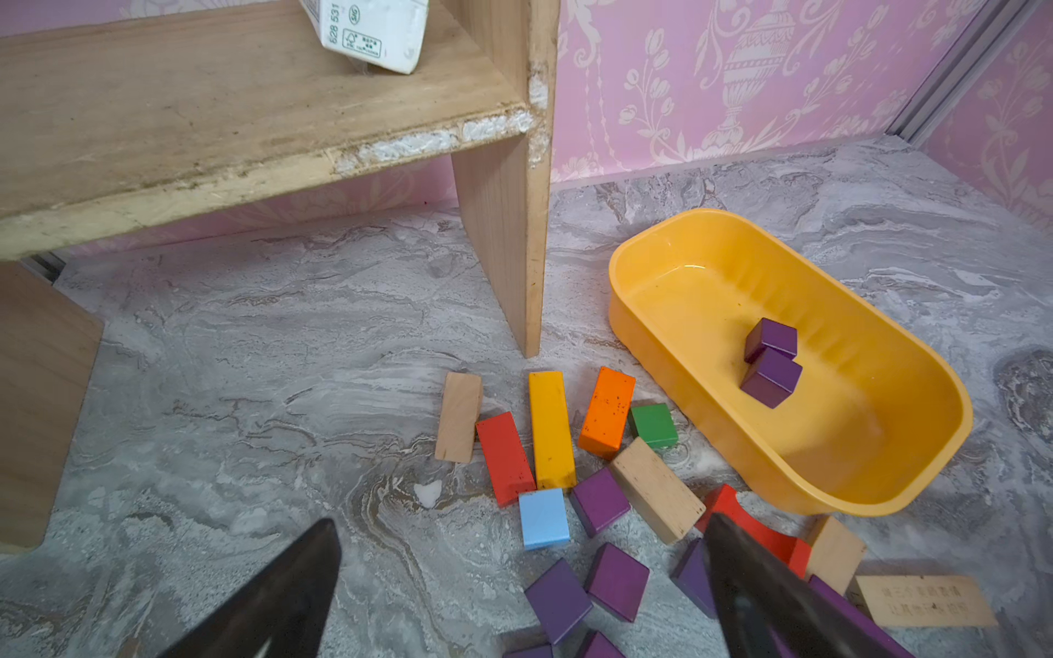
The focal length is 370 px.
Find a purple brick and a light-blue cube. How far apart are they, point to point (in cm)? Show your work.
Purple brick: pixel (598, 499), depth ≈ 25.0 cm
Light-blue cube: pixel (543, 510), depth ≈ 24.6 cm
Difference in the image plane ≈ 3.8 cm
Depth difference = 25.0 - 24.6 = 0.4 cm
Total distance = √(difference in the image plane² + depth difference²) = √(3.8² + 0.4²) = 3.8 cm
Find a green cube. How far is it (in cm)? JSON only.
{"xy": [652, 426], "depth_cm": 29.2}
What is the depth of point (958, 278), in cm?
39.5
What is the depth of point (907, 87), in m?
0.539
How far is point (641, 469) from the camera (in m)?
0.260
